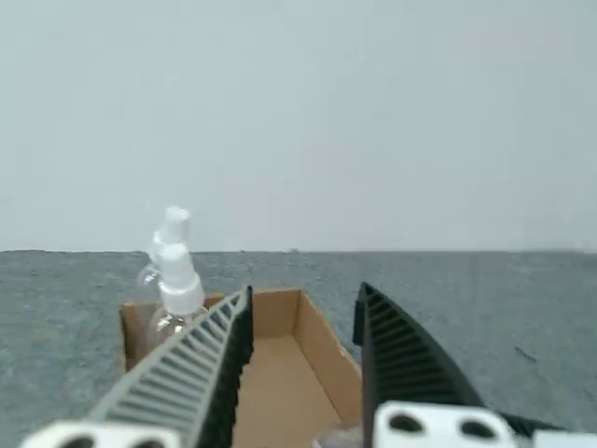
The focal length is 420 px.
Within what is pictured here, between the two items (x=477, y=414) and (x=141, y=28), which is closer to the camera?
(x=477, y=414)

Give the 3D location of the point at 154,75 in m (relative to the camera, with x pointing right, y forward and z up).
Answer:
(-0.166, 0.490, 0.178)

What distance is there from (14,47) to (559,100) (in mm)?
683

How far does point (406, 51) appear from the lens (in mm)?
527

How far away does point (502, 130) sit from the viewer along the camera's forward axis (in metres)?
0.597

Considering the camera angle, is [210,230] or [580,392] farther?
[210,230]

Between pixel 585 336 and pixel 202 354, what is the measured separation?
0.570 metres

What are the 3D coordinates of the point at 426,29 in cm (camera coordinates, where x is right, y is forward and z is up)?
(15.8, 51.7, 24.3)

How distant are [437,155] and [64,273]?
20.12 inches

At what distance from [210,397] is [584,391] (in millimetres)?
490

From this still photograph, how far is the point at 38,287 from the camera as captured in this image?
18.37 inches

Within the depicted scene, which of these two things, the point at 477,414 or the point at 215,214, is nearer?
the point at 477,414

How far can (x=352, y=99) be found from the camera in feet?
1.787

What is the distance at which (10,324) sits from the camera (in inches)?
16.32

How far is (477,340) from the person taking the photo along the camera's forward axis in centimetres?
49.4

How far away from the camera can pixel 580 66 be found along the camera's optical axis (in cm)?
56.9

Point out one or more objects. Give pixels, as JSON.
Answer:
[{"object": "box", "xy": [322, 351]}]

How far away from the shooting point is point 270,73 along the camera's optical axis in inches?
20.14
